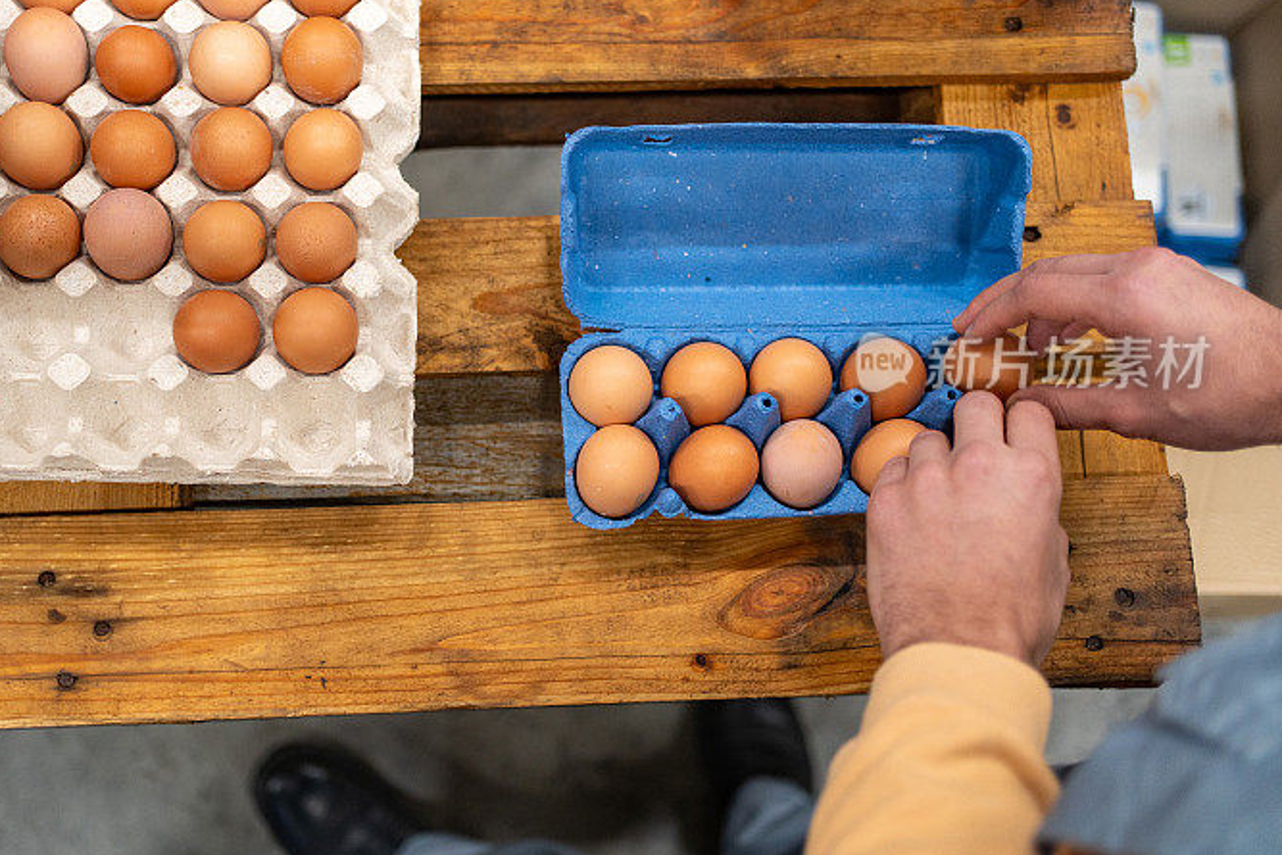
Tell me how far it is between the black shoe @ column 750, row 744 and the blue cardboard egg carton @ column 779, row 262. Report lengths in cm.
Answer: Roughly 40.3 centimetres.
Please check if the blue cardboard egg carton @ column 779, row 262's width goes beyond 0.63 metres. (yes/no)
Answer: no
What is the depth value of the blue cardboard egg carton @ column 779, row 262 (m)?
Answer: That's 0.702 metres.
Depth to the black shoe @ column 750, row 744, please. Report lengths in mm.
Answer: It's about 923 millimetres away.
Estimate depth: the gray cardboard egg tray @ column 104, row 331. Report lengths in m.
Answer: Its depth is about 0.668 metres.
